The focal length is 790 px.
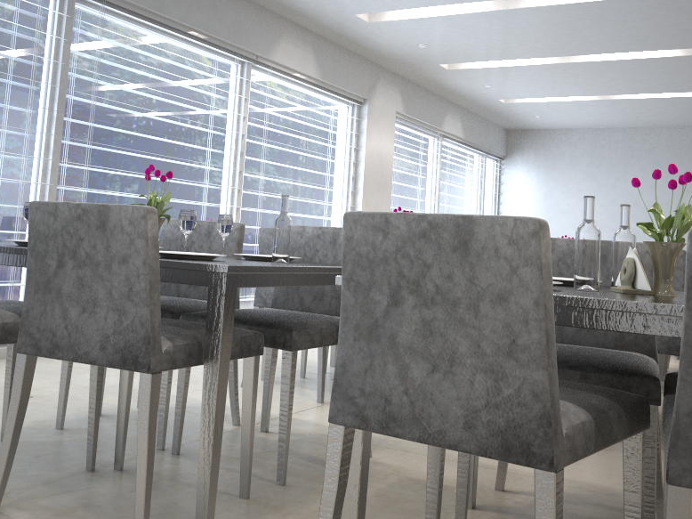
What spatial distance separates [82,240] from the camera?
6.18ft

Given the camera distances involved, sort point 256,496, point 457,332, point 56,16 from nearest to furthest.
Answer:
point 457,332 → point 256,496 → point 56,16

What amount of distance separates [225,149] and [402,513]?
417 centimetres

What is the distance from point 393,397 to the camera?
1373 millimetres

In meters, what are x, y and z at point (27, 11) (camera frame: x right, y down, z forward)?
(-1.80, -1.39, 4.29)

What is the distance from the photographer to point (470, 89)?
28.1 feet

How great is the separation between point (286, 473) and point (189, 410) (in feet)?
2.91

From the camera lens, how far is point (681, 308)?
1.32 metres

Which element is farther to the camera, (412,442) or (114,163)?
(114,163)

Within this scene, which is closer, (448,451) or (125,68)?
(448,451)

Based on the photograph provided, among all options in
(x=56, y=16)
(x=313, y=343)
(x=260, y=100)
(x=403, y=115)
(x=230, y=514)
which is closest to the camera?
(x=230, y=514)

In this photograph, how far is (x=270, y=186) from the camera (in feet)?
21.3

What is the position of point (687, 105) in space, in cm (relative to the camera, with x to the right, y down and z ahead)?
(385, -172, 871)

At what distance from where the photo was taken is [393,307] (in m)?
1.36

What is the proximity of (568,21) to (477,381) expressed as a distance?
205 inches

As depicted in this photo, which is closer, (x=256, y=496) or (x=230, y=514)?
(x=230, y=514)

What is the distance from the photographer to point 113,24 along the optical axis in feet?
15.9

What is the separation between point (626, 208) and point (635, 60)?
5665mm

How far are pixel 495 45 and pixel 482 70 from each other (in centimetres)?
97

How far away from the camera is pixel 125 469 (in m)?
2.41

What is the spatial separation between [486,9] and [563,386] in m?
4.74

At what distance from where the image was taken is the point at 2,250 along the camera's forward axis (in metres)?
2.26

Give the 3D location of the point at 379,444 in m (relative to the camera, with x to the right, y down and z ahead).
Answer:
(0.12, 0.65, 2.90)
